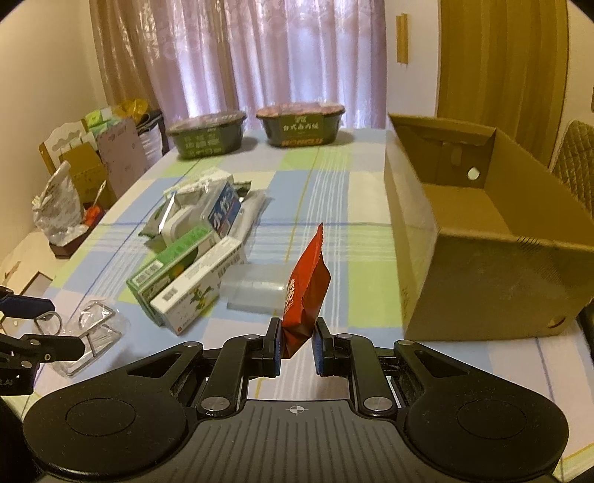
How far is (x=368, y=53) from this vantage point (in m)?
1.171

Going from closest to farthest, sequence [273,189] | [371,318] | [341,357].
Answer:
1. [341,357]
2. [371,318]
3. [273,189]

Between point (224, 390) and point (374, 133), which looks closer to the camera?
point (224, 390)

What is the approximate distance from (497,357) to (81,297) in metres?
0.539

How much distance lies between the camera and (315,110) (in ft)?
1.887

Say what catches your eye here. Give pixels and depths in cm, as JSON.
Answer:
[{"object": "open brown cardboard box", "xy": [483, 260], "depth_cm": 16.7}, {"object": "small red foil snack packet", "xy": [306, 286], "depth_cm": 10.9}]

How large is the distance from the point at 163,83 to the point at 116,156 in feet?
2.215

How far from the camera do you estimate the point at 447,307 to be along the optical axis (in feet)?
0.673

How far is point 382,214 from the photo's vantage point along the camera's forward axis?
0.407 metres

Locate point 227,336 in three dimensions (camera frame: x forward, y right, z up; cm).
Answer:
(27.2, -7.0, -8.1)

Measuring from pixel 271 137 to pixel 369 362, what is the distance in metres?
0.641

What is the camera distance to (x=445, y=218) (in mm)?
388

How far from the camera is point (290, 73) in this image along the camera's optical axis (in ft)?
4.413

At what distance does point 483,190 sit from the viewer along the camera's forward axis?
0.442m

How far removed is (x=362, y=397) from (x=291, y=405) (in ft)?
0.055

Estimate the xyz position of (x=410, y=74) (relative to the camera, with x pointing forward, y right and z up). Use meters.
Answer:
(0.827, 0.436, 0.697)

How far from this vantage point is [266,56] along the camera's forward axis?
126.2 cm

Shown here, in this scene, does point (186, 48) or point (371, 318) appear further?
point (186, 48)
